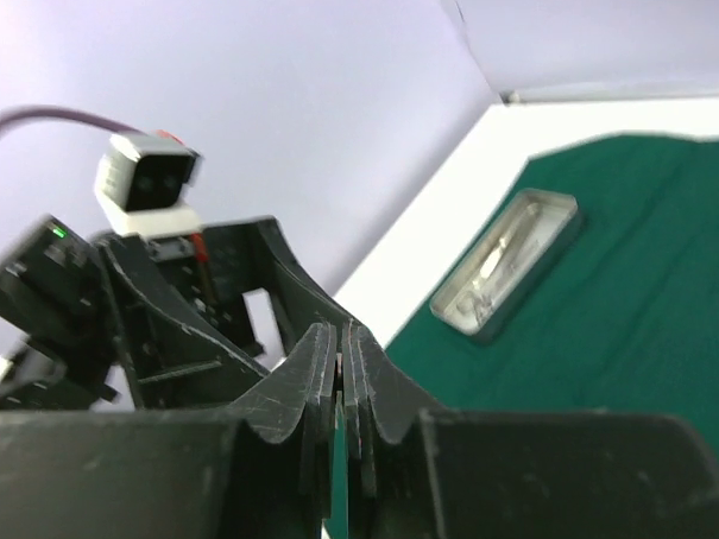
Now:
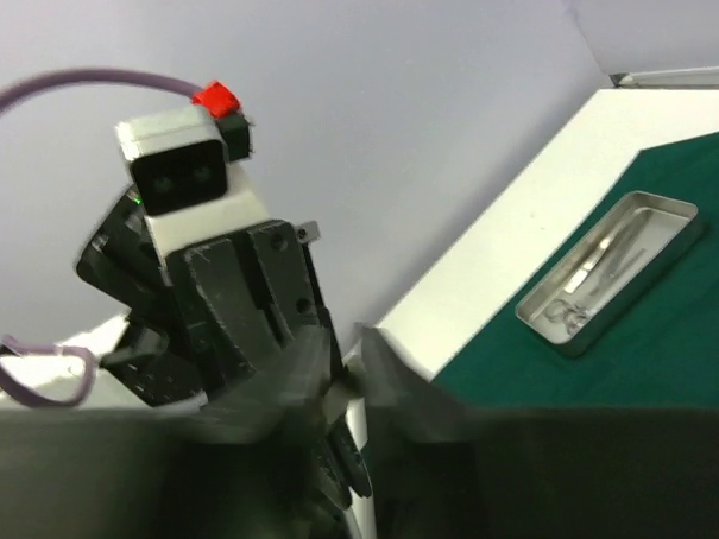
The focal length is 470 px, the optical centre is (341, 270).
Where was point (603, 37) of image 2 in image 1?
[491, 59]
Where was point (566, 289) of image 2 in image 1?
[474, 283]
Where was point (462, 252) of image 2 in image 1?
[379, 258]
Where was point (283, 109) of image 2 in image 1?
[195, 123]
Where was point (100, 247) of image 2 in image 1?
moved
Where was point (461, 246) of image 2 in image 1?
[378, 253]
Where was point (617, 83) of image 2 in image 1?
[506, 100]
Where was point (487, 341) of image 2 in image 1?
[407, 338]
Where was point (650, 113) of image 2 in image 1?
[535, 124]
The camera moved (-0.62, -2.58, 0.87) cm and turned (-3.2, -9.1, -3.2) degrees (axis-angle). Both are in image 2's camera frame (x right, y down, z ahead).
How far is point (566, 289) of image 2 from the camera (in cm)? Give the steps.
Match in image 1: (474, 283)
Lens distortion: small
Corrected for the turn = (474, 283) rotated by (3.2, 9.1, 3.2) degrees = (559, 267)
Parallax in y = 267 - 289 = -22 px
Pixels from centre = 267 - 270 = -3 px
Depth = (focal length * move down - pixels from centre * move ahead) / parallax = (470 * (-2.58) - (-3) * 0.87) / (-22) = (-1212.6 - (-2.61)) / (-22) = -1209.99 / (-22) = 55.0 cm
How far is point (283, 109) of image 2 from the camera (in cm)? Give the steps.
Match in image 1: (195, 123)
Lens distortion: small
Corrected for the turn = (195, 123) rotated by (3.2, 9.1, 3.2) degrees = (281, 93)
Parallax in y = 93 - 109 = -16 px
Pixels from centre = 93 - 270 = -177 px
Depth = (focal length * move down - pixels from centre * move ahead) / parallax = (470 * (-2.58) - (-177) * 0.87) / (-16) = (-1212.6 - (-153.99)) / (-16) = -1058.61 / (-16) = 66.2 cm
